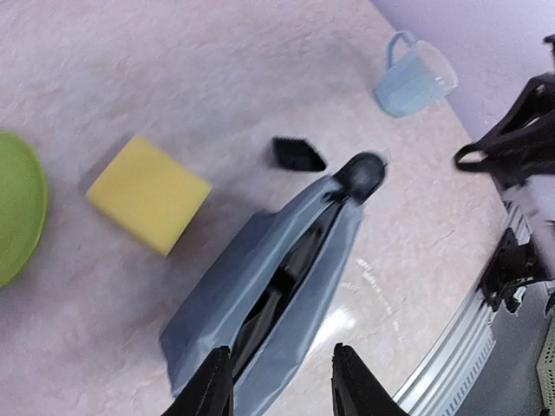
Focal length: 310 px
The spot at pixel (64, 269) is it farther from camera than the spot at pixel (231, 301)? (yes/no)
yes
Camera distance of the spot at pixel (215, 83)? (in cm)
32.6cm
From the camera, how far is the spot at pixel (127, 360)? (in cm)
21.2cm
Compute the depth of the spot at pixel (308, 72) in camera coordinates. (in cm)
39.3cm
